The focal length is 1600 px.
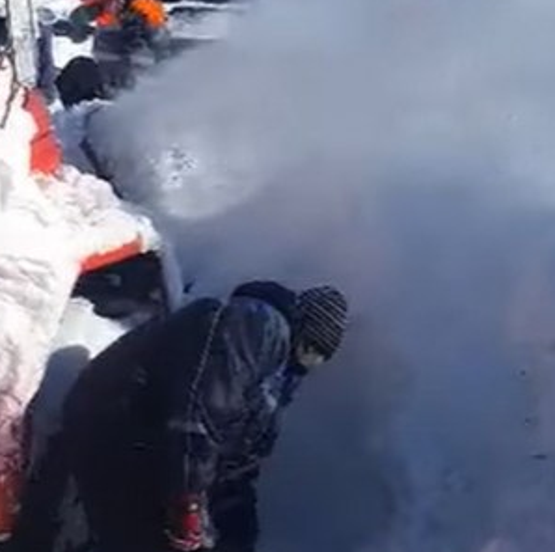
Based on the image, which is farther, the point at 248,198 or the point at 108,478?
the point at 248,198

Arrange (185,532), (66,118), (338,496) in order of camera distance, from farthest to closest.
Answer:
(66,118) → (338,496) → (185,532)

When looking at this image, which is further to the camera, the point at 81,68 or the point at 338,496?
the point at 81,68

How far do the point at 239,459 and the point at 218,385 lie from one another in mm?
380

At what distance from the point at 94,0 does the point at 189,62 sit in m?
0.49

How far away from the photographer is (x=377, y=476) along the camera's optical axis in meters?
5.35

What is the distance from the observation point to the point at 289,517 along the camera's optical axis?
5.36 m

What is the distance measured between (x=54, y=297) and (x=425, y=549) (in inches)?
58.1

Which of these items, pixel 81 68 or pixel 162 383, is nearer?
pixel 162 383

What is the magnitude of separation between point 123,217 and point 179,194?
1014 mm

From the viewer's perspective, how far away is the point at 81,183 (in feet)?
16.2

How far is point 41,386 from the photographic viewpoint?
4.51 metres

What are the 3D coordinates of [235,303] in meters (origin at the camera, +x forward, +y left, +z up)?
(4.47, 0.12, -0.07)

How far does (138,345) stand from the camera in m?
4.51

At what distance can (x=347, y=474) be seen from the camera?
17.7 feet

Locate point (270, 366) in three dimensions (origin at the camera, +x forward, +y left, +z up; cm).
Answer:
(447, 2, -25)

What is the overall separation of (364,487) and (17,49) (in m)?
1.85

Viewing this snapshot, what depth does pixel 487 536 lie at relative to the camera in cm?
498

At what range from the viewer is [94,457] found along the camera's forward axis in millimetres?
4483

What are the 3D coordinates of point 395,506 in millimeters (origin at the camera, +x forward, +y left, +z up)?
(5238, -384, -746)

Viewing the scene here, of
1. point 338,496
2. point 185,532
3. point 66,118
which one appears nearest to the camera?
point 185,532

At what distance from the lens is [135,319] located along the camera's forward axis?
506cm

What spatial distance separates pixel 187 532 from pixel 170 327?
0.56m
